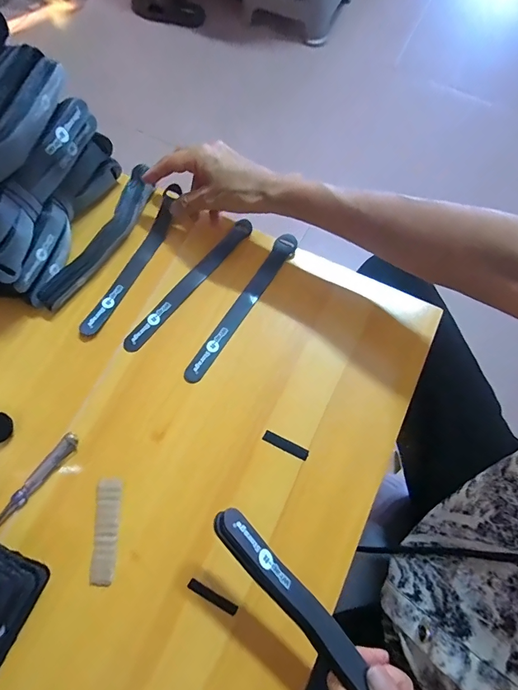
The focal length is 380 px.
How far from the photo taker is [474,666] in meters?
0.260

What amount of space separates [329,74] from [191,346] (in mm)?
1560

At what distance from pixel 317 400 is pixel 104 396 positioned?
8.63 inches

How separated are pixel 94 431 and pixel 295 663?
0.883 ft

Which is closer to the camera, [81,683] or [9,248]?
[81,683]

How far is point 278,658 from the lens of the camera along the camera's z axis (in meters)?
0.321

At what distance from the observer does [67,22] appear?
1.363 meters

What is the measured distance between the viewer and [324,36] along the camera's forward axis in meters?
1.355

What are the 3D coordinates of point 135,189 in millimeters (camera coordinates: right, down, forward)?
(-142, -180, 440)

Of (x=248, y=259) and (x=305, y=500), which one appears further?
(x=248, y=259)

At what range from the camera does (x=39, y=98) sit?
345 mm

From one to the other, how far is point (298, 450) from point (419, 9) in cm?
172.4

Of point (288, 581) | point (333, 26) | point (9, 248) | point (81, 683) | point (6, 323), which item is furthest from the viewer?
point (333, 26)

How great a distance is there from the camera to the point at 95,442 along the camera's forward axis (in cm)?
37.1

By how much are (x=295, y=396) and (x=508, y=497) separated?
0.658 ft

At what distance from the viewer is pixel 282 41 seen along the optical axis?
1.376 meters

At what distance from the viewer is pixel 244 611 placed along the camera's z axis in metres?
0.334

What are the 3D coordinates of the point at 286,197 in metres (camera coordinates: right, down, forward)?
(0.026, -0.136, 0.352)

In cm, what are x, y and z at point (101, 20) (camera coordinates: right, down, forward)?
(-57.7, -118.8, 139.9)

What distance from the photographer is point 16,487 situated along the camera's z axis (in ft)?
1.179

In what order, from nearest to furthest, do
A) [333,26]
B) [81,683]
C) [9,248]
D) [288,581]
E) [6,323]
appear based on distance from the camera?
[288,581], [81,683], [9,248], [6,323], [333,26]

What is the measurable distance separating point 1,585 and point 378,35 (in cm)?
183.5

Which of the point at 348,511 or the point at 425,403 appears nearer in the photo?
the point at 348,511
